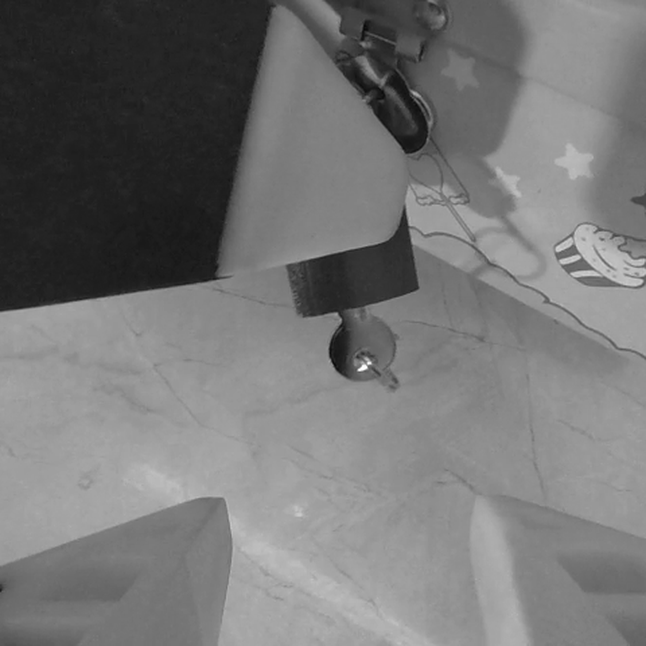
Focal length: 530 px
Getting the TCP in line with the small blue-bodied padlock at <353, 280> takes 1 mm right and 37 mm up.
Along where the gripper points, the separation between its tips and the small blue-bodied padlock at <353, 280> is 23 mm.
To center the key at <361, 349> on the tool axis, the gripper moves 3 mm right and 22 mm up.
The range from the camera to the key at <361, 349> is 104 mm.
